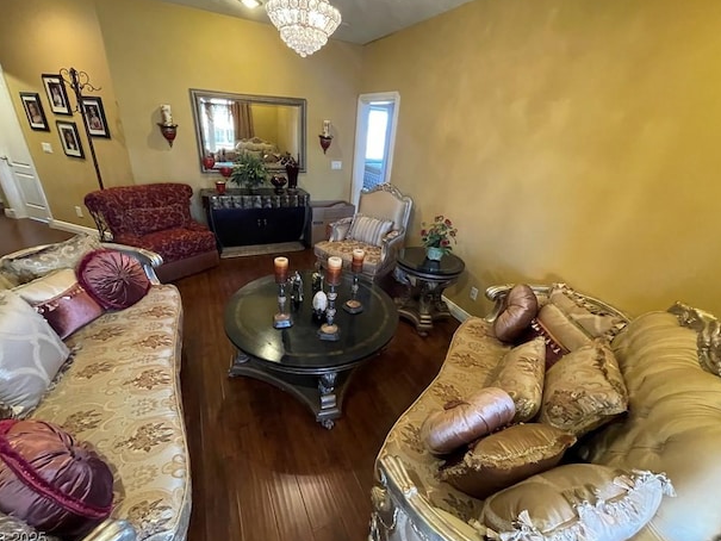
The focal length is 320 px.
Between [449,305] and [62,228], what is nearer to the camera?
[449,305]

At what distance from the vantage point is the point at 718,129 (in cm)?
148

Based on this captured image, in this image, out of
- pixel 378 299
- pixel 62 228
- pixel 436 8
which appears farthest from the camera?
pixel 62 228

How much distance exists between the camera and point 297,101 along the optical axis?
4.17m

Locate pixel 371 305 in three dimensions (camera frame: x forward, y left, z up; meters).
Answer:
(2.20, -0.07, -0.24)

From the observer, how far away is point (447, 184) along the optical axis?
3141mm

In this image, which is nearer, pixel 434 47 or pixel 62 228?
pixel 434 47

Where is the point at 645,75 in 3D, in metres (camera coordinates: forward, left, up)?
(1.71, -1.49, 1.02)

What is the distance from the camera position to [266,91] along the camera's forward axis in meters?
3.99

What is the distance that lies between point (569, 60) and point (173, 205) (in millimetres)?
3840

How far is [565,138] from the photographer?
2116 millimetres

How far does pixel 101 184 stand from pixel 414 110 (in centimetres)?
375

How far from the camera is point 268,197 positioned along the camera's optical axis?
4.06 m

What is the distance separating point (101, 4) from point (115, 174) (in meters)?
1.67

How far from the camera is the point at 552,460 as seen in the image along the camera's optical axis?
980mm

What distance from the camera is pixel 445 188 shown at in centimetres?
318

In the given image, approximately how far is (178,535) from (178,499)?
0.10 metres

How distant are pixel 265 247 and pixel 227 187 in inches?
35.6

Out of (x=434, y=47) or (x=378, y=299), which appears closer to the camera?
(x=378, y=299)

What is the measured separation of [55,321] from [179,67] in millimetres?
3185

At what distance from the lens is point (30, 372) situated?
130cm

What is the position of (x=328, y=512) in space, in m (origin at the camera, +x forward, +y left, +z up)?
(1.50, 0.15, -1.14)

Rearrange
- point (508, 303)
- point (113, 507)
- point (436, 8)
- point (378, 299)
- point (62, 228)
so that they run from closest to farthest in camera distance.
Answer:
point (113, 507) → point (508, 303) → point (378, 299) → point (436, 8) → point (62, 228)
